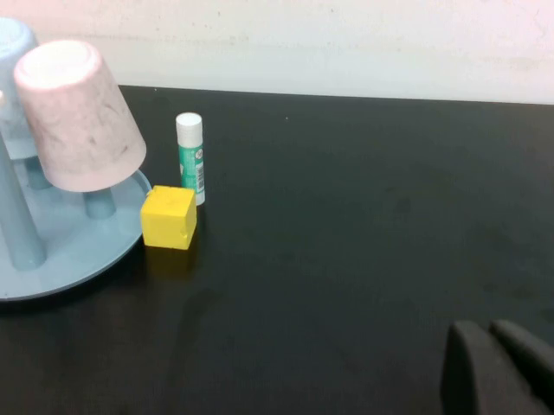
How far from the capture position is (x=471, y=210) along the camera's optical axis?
44.5cm

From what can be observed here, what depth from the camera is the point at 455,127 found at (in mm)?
543

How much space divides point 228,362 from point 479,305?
0.18 metres

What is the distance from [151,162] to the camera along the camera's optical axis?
0.47 metres

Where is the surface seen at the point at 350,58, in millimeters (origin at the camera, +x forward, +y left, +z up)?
(561, -85, 167)

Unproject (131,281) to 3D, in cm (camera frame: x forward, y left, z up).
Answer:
(36.4, 9.7, -4.7)

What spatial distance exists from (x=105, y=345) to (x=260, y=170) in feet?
0.69

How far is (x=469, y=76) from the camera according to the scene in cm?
57.4

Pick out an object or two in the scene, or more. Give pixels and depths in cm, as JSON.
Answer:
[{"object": "pink cup", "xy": [78, 114], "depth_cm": 31.2}]

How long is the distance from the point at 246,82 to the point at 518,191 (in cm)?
29.8

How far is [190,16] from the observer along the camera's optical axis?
532mm

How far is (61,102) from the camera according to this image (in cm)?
30.4

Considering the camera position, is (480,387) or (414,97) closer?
(480,387)

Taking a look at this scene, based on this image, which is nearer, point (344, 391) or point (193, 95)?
point (344, 391)

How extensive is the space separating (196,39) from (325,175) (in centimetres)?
21.0

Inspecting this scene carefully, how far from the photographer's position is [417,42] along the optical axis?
550mm

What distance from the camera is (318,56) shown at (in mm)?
560
